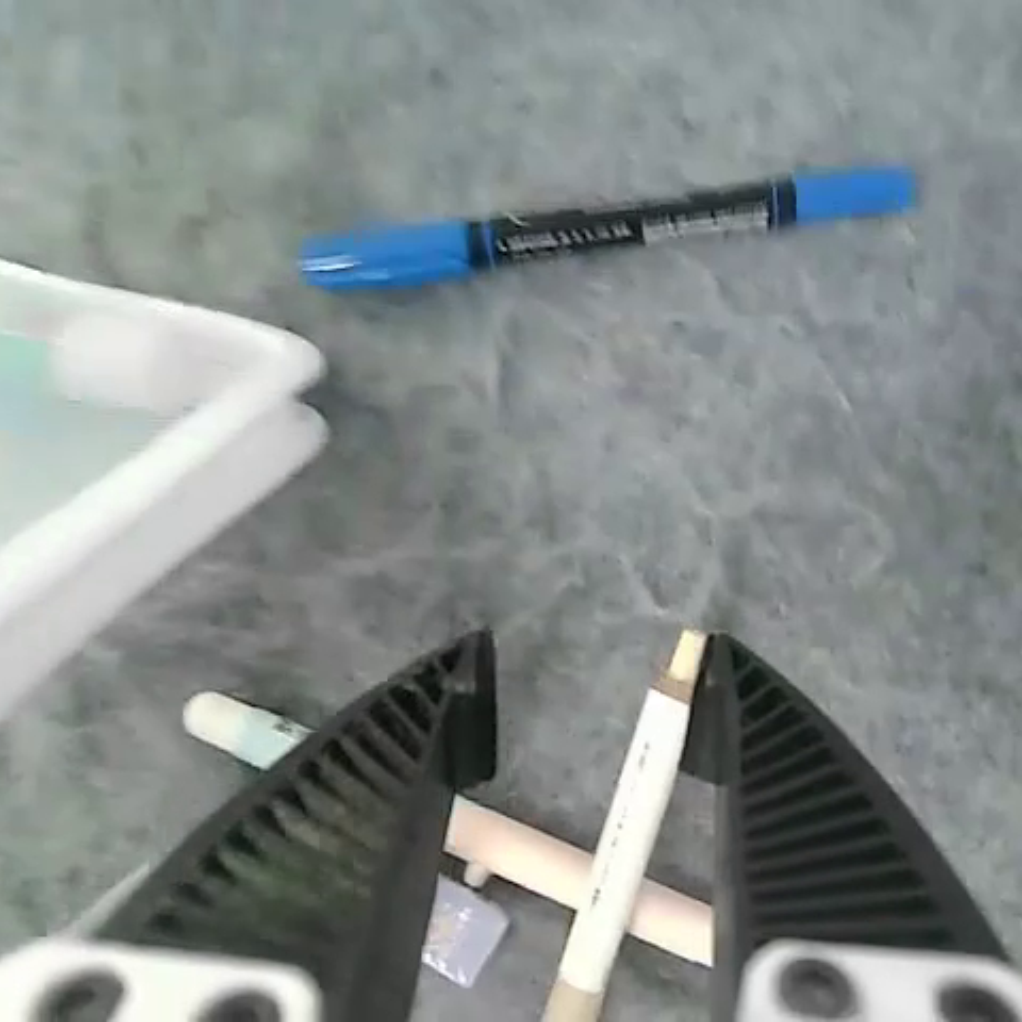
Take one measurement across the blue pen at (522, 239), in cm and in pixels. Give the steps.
Actual size ≈ 14.9 cm
Edge pixels: (300, 268), (917, 189)
Apparent size = √((917 - 300)² + (268 - 189)²) = 622 px
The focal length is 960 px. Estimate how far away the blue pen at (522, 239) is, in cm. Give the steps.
Depth = focal length · actual size / apparent size = 960 · 14.9 / 622 = 23.0 cm
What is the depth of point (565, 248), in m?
0.234
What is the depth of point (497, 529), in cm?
22.9
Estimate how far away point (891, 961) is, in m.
0.077
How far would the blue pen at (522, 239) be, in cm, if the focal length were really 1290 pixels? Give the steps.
Depth = focal length · actual size / apparent size = 1290 · 14.9 / 622 = 30.9 cm
